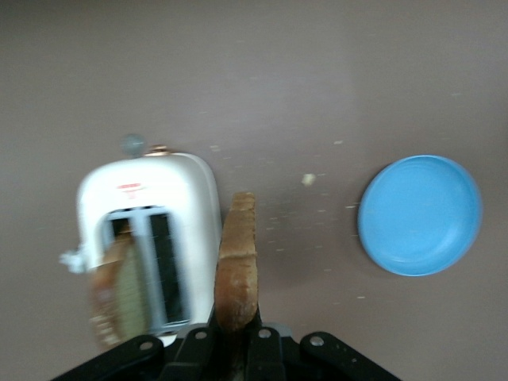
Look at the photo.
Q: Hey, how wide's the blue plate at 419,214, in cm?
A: Roughly 21 centimeters.
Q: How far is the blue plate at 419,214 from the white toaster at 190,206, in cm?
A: Roughly 38 centimeters.
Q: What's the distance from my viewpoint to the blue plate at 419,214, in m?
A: Roughly 0.51 meters.
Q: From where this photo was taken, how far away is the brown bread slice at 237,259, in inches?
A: Roughly 5 inches.
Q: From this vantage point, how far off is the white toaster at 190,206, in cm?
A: Roughly 33 centimeters.
